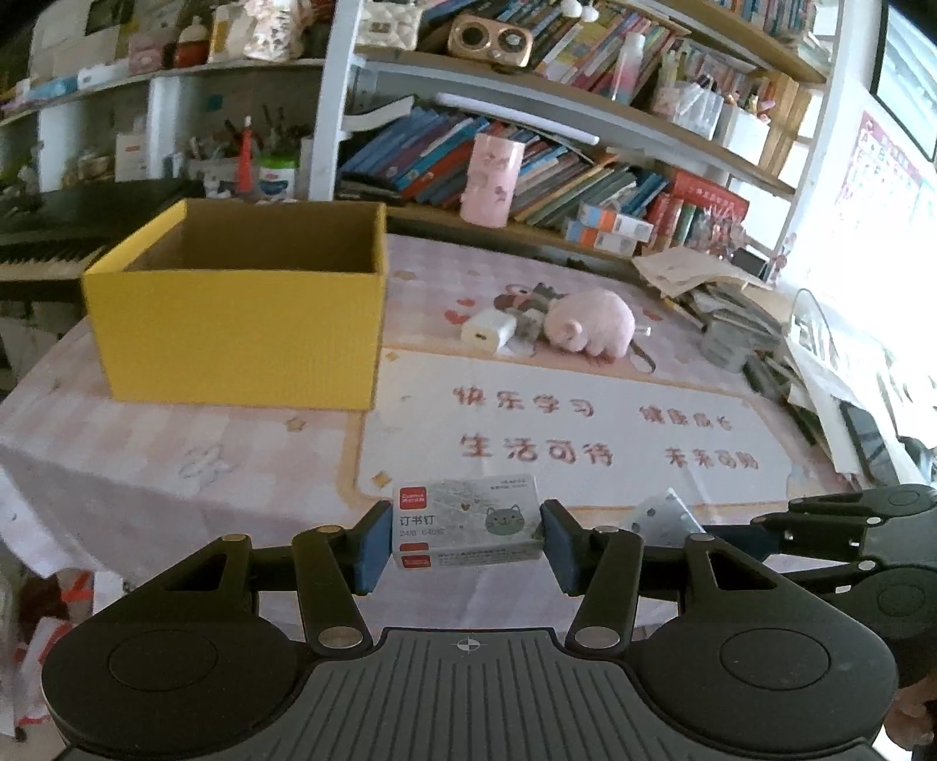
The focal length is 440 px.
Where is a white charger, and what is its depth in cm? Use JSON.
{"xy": [489, 333], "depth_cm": 45.0}
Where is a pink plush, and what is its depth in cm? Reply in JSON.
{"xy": [592, 322], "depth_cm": 46.3}
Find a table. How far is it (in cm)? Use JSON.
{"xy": [177, 444], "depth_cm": 27.1}
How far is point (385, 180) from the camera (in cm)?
73.4
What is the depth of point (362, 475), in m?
0.295
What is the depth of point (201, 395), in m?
0.301
